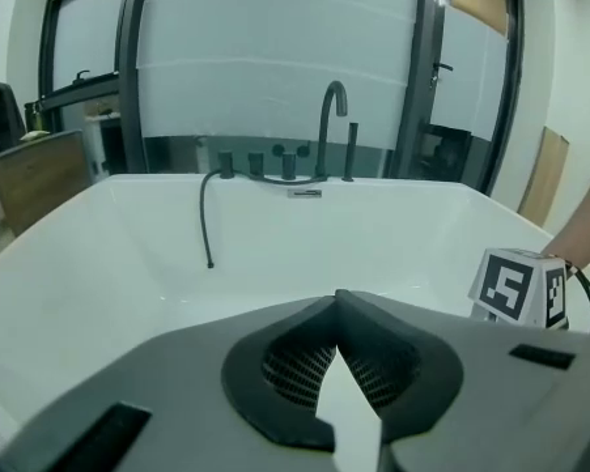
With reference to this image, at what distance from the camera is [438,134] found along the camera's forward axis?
3.098ft

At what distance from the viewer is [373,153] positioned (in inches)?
41.18

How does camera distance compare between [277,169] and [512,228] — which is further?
[277,169]

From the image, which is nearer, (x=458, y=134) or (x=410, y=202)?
(x=410, y=202)

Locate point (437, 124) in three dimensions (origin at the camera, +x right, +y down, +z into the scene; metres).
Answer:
(0.882, -0.685, 0.905)

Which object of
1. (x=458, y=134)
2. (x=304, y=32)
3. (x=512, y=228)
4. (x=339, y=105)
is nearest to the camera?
(x=339, y=105)

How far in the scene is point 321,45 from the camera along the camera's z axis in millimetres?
694

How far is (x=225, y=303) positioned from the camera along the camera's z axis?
70.1 centimetres

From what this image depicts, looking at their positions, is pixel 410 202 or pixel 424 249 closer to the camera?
pixel 410 202

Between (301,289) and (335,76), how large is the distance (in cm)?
101.7

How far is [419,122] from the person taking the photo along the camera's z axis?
0.881 meters

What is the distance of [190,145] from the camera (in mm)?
963

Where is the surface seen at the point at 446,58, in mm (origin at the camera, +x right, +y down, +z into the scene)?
(872, -1050, 659)

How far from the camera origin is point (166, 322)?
2.013 feet

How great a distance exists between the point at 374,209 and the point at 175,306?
764 millimetres

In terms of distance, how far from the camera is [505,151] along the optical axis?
94.7cm

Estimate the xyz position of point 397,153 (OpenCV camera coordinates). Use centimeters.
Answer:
(61.9, -50.0, 103.0)

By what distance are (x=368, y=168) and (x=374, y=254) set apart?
662mm

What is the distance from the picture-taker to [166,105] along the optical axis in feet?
2.685

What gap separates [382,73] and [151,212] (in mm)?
1230

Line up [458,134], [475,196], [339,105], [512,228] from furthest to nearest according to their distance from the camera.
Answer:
[458,134] > [475,196] > [512,228] > [339,105]

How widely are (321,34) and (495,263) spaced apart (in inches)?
45.07

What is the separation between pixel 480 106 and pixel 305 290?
166.2 centimetres
